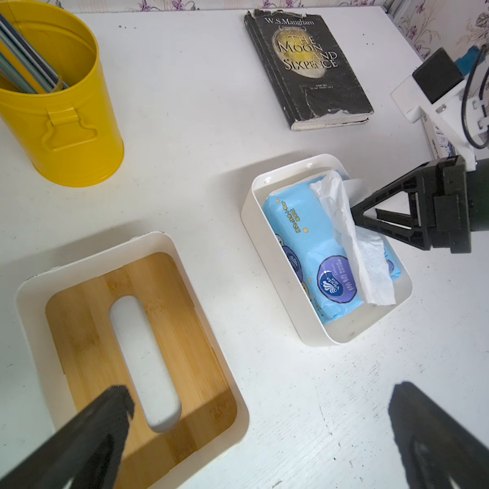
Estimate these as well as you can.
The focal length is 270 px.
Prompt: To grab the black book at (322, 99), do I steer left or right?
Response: right

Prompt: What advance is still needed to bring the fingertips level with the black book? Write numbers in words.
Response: sixteen inches

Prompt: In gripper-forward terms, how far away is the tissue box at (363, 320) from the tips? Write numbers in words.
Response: six inches

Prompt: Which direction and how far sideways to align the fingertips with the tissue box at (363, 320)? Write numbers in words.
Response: right: four inches

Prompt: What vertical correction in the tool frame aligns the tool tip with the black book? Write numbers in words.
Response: up: three inches

